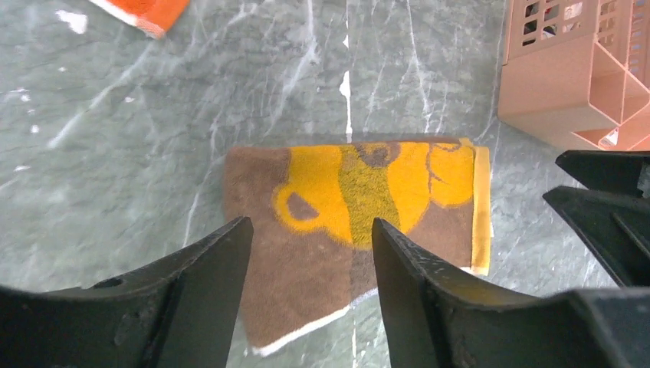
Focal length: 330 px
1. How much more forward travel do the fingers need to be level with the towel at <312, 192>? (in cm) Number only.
6.0
